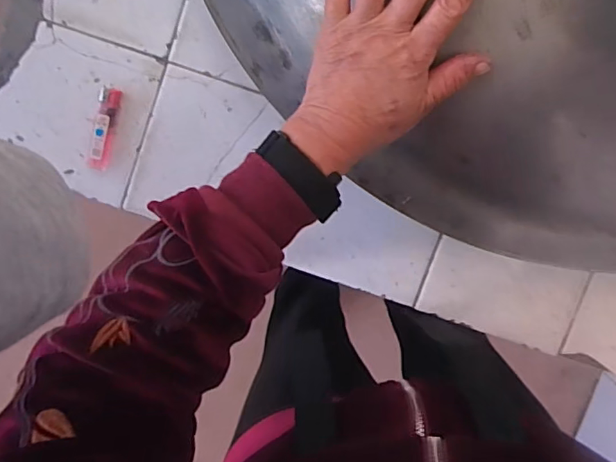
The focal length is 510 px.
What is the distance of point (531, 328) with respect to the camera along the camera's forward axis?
0.515 metres

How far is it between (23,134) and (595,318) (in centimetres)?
58.4

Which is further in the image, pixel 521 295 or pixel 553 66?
pixel 521 295

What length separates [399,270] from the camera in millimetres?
507

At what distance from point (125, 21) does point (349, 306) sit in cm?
78.5

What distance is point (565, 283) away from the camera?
0.503 m

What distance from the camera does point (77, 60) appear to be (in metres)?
0.465

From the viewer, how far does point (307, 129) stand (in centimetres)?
31.3

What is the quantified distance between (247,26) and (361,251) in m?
0.239

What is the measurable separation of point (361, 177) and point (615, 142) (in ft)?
0.609

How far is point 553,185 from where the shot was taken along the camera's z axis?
1.239 ft

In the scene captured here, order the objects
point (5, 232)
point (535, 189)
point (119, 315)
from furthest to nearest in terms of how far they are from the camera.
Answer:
point (535, 189) > point (119, 315) > point (5, 232)

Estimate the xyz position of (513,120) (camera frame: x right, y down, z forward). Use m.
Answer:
(0.142, -0.077, 0.339)

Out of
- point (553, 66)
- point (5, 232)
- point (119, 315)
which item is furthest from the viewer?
point (553, 66)

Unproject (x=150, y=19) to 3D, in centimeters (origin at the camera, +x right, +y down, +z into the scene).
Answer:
(-14.6, -19.8, 45.1)

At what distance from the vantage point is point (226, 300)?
305 mm

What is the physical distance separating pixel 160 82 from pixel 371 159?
21.8 cm

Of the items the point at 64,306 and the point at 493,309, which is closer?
the point at 64,306

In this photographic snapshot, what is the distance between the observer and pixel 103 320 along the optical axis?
0.281 metres

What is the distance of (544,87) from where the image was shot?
1.057ft

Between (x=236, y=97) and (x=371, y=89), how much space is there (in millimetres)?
201

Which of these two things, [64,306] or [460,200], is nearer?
[64,306]

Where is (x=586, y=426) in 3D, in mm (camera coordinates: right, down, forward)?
(652, 443, 1258)
